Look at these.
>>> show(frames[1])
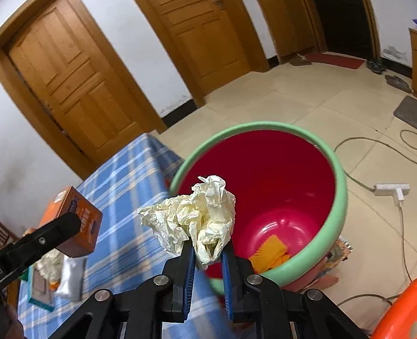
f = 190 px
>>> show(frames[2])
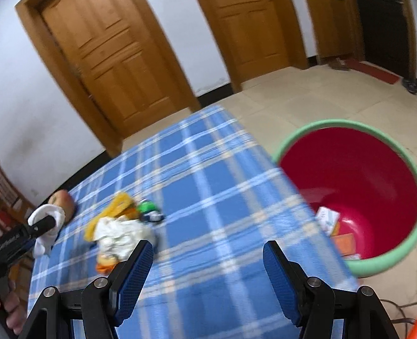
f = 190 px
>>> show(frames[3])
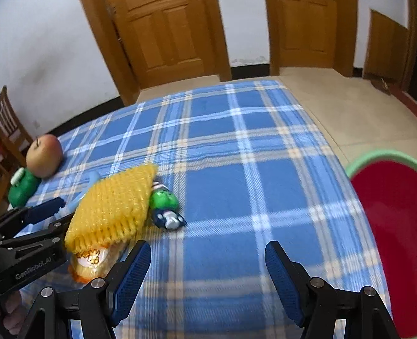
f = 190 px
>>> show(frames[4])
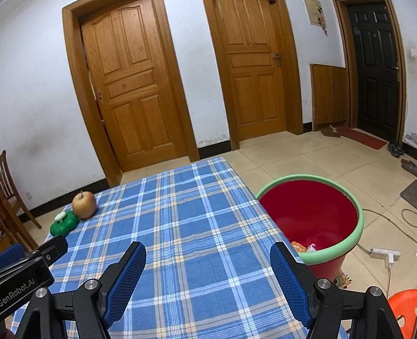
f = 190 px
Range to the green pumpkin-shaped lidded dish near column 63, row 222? 377 millimetres
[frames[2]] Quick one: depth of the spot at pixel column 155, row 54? 1515 millimetres
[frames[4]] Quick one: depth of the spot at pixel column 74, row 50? 1214 millimetres
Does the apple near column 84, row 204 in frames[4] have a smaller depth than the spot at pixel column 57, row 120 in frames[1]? yes
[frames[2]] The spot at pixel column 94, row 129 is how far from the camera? 1538 millimetres
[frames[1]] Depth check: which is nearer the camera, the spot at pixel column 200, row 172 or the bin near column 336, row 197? the bin near column 336, row 197
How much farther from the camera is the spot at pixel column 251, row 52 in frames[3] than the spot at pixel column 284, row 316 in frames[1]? 1337 millimetres
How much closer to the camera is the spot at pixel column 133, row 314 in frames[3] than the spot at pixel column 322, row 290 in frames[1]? 350 millimetres
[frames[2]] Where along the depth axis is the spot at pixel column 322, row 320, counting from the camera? 43 millimetres
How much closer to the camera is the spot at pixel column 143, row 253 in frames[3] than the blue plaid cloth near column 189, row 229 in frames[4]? 229 millimetres
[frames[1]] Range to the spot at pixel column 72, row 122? 1580 millimetres
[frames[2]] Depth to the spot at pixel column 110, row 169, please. 399 millimetres
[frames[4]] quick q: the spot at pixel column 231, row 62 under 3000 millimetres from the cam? yes
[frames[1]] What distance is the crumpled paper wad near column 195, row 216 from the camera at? 104 millimetres
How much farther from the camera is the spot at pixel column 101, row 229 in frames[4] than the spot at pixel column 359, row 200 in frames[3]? 238 millimetres
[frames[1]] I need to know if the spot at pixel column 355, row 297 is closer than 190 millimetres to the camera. no
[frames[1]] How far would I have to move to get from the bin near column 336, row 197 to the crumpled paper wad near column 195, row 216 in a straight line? 132 millimetres
